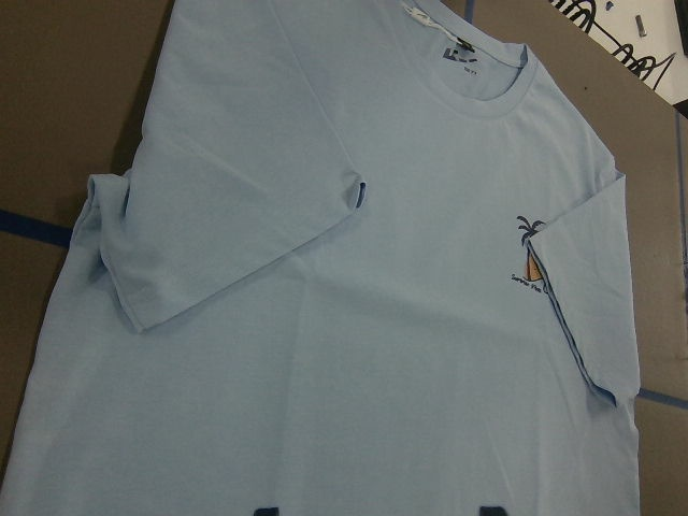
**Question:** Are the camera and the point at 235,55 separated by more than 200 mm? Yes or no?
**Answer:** Yes

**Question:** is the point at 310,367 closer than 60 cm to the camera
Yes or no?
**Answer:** Yes

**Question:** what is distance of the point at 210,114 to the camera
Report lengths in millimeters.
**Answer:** 306 mm

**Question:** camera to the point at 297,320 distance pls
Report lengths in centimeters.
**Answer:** 31.3 cm

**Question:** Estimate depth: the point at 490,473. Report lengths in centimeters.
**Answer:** 37.9 cm

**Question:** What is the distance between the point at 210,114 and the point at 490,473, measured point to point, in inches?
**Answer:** 12.8 in

